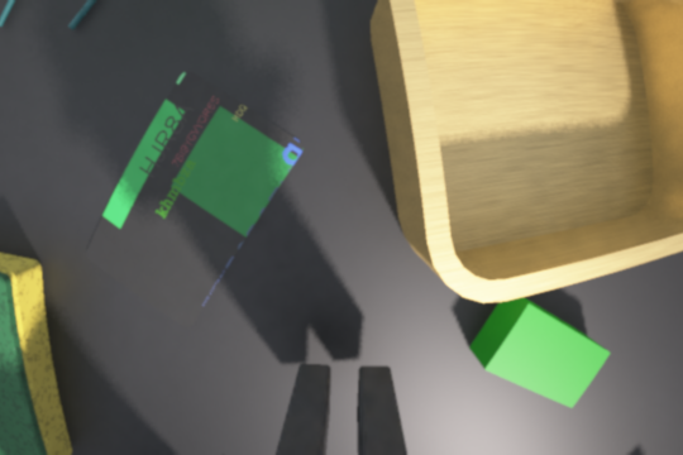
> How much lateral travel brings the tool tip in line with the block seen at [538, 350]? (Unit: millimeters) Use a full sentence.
The left/right displacement of the block seen at [538, 350] relative to the tool tip is 77 mm right.
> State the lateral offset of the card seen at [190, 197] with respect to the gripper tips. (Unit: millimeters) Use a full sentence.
Measured sideways from the fingers, the position of the card seen at [190, 197] is 57 mm left.
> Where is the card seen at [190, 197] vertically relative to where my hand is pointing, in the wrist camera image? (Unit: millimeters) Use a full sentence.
Relative to where the jaws point in the wrist view, the card seen at [190, 197] is 72 mm up.
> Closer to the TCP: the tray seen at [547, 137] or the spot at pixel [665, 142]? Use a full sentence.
Checking the tray seen at [547, 137] against the spot at pixel [665, 142], the one nearer my gripper is the tray seen at [547, 137].
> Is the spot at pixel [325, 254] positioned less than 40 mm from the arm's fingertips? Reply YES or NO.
NO
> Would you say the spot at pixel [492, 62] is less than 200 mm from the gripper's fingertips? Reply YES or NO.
YES
